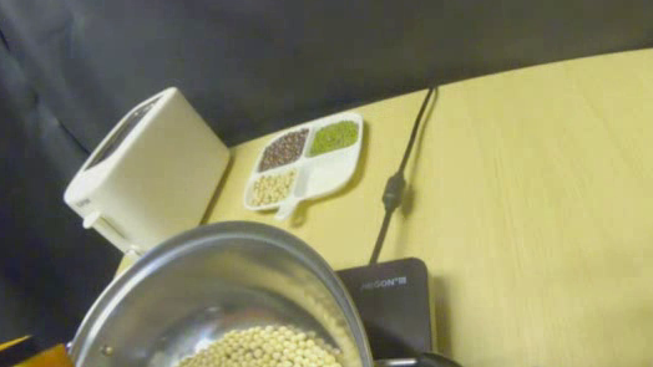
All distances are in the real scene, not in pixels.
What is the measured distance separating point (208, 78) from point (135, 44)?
5.26 inches

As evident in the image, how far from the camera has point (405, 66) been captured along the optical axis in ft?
1.608

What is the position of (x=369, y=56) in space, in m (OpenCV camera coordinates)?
(0.047, -0.184, 0.486)

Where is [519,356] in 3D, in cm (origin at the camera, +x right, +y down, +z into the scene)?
(12.3, 13.1, 21.8)

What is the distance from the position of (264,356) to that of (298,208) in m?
0.218

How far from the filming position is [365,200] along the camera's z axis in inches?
15.83

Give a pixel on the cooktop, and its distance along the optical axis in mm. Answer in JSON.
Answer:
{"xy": [390, 295], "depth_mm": 247}

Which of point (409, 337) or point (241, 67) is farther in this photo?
point (241, 67)

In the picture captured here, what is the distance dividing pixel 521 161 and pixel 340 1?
295 mm

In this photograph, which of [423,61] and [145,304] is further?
[423,61]

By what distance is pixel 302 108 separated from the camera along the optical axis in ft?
1.849

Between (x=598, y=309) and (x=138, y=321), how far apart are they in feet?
1.129

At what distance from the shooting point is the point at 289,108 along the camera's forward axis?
22.23 inches

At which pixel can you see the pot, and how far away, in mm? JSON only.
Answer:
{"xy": [188, 284], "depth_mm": 278}

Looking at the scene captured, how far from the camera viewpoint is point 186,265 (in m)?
0.272

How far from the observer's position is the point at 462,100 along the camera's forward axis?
461 mm

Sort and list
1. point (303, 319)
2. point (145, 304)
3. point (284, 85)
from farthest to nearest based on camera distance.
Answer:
point (284, 85)
point (145, 304)
point (303, 319)

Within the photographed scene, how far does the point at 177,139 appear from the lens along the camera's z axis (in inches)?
19.78

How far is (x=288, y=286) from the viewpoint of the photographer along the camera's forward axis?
0.243m
